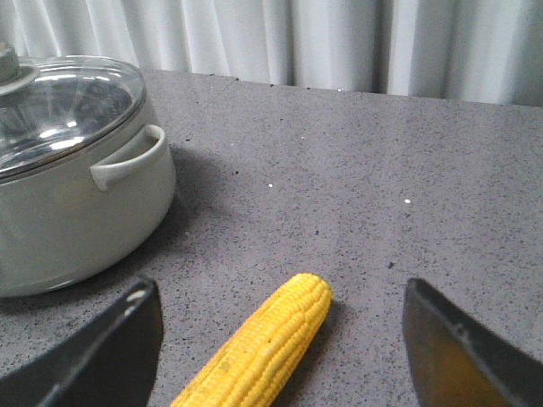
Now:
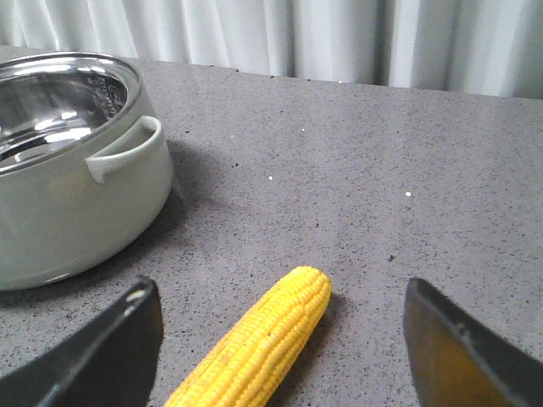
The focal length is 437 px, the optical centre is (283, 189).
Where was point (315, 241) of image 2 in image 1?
[315, 248]
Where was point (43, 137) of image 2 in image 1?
[48, 144]
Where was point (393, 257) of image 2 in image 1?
[392, 264]
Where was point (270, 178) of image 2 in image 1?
[270, 186]
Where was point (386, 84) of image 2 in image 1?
[384, 92]
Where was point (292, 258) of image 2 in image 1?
[292, 265]
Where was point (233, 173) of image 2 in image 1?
[234, 180]
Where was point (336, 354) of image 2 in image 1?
[337, 361]
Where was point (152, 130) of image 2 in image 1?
[156, 138]
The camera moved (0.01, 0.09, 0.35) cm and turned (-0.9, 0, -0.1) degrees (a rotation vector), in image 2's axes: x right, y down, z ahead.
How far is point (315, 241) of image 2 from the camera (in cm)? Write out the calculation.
Match in image 1: (315, 248)
Lens distortion: small
Without the rotation = (315, 248) rotated by (0.9, 0, 0.1) degrees = (315, 241)
Parallax in x = 315 - 315 = 0 px, too small to triangulate
Depth: about 41.8 cm
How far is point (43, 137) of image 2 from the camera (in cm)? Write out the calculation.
Match in image 1: (48, 144)
Lens distortion: small
Without the rotation = (48, 144) rotated by (0.9, 0, 0.1) degrees = (48, 137)
Parallax in x = 48 - 43 = 5 px, too small to triangulate
Depth: about 50.0 cm
